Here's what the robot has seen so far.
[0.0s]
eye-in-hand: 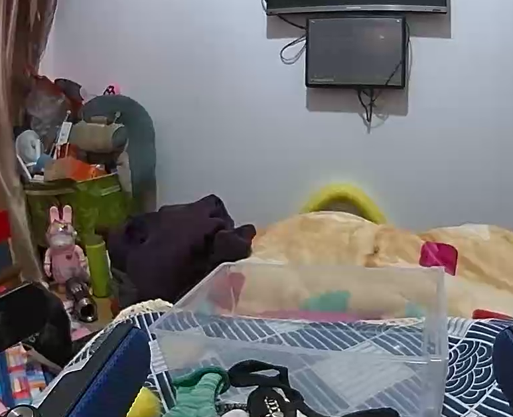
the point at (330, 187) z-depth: 6 ft.
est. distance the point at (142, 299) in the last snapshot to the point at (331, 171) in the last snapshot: 3 ft.
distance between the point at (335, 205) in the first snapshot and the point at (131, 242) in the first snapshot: 3 ft.
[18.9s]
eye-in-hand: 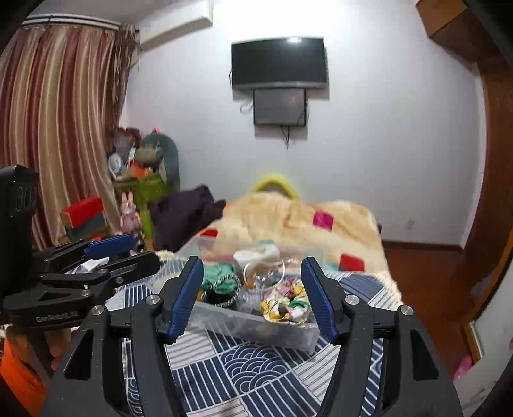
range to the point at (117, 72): 4 ft.
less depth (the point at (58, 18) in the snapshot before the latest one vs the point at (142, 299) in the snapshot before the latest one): The point at (142, 299) in the snapshot before the latest one.
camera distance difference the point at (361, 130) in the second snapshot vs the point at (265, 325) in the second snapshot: 3 ft.
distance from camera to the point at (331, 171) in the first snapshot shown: 6 ft.
